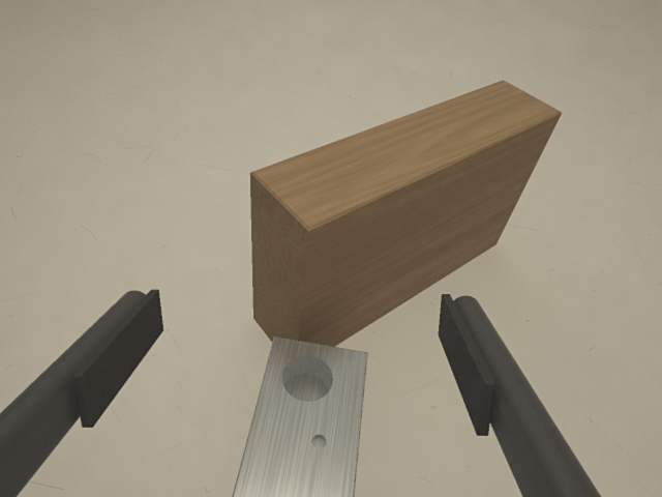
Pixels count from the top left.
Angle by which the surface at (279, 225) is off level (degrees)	90
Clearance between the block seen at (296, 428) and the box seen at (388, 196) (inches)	0.3
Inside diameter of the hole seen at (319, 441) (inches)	0.2
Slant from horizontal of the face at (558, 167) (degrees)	0
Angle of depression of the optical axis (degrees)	46
